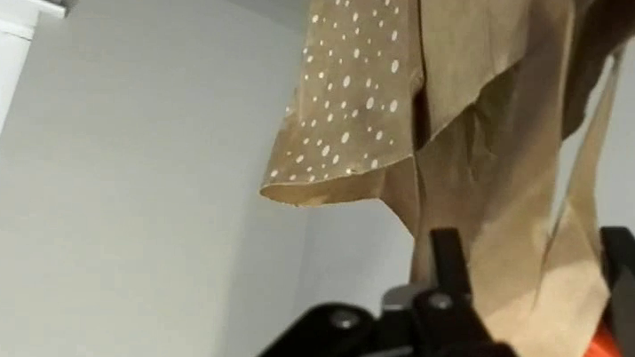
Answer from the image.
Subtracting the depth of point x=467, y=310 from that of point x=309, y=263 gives 133 centimetres.
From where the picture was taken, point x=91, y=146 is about 138 centimetres away.
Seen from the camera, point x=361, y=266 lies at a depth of 121 centimetres.
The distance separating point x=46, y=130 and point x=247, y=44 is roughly 45 centimetres.
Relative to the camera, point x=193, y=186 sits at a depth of 143 centimetres.
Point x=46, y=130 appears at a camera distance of 136 centimetres.
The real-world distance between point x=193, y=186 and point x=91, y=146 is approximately 20 centimetres.
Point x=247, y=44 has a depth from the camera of 153 centimetres.
